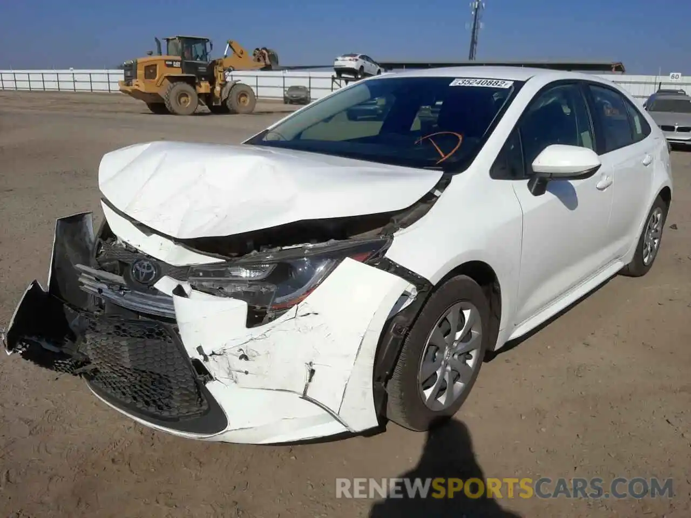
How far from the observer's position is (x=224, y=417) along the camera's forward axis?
230 cm

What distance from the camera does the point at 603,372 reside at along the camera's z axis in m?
3.47

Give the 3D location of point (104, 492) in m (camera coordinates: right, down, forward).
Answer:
(-1.00, 0.97, 2.43)

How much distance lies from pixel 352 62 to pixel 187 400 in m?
37.7

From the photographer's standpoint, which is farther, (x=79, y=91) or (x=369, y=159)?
(x=79, y=91)

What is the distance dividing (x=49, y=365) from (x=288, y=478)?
48.4 inches

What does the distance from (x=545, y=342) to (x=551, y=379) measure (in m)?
0.48

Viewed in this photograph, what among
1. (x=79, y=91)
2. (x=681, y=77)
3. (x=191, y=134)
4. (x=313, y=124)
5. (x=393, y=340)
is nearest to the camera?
(x=393, y=340)

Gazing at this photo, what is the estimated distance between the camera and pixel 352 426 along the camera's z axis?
229 centimetres

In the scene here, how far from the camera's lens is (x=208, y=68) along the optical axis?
24328 millimetres

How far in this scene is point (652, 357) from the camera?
3.68 m

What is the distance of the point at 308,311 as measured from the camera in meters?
2.18

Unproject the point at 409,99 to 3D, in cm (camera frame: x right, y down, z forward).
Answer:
(40, -99, 362)

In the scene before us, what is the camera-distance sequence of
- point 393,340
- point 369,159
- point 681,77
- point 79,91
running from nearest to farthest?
point 393,340 < point 369,159 < point 681,77 < point 79,91

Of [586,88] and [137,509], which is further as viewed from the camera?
[586,88]

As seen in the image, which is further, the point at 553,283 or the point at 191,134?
the point at 191,134

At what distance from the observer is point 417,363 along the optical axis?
8.18 ft

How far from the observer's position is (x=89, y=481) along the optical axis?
249 cm

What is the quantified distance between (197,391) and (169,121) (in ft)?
64.1

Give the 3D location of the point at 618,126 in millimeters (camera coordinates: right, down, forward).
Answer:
(1972, -956, 4211)

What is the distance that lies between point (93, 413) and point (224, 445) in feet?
2.46

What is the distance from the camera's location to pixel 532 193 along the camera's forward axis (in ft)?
10.0

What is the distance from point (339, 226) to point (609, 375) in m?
2.05
